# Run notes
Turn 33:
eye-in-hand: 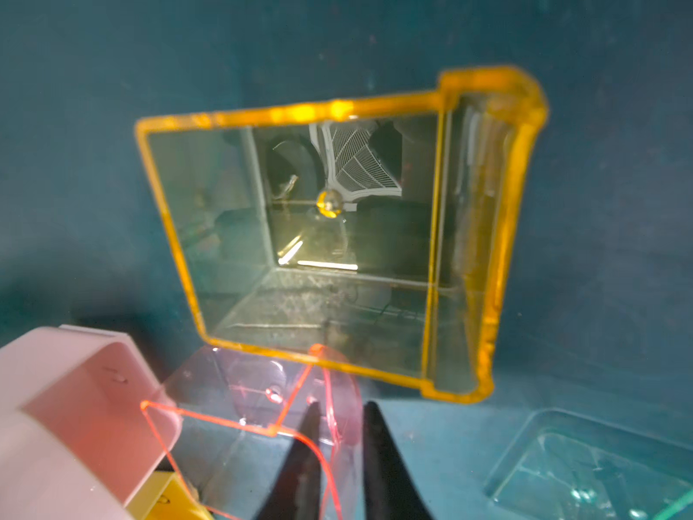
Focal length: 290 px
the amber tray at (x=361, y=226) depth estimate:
78 millimetres
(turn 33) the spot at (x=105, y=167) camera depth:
89 millimetres
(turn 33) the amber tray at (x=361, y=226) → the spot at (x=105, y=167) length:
83 millimetres
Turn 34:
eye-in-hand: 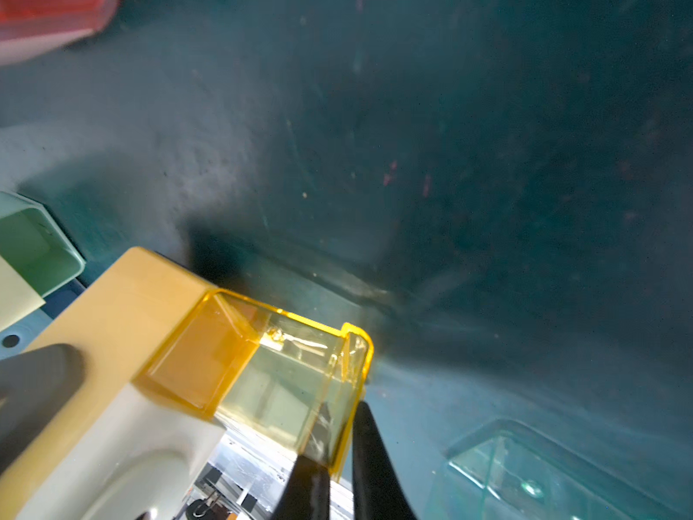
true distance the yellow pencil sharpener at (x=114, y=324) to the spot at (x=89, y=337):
8 millimetres
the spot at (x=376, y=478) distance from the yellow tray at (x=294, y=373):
44 millimetres
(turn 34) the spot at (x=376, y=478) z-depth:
66 millimetres
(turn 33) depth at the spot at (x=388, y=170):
70 millimetres
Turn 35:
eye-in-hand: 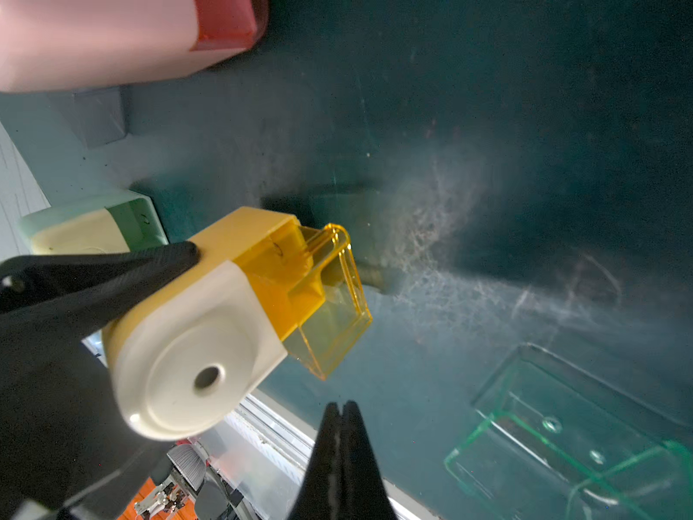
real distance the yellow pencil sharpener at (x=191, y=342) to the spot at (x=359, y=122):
92 millimetres
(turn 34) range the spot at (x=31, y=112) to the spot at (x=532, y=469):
238 millimetres
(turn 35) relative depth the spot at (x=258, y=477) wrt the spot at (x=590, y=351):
370 millimetres
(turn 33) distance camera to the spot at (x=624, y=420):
84 millimetres
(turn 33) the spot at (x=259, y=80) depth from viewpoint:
68 millimetres
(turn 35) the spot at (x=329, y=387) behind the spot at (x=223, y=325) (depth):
108 millimetres
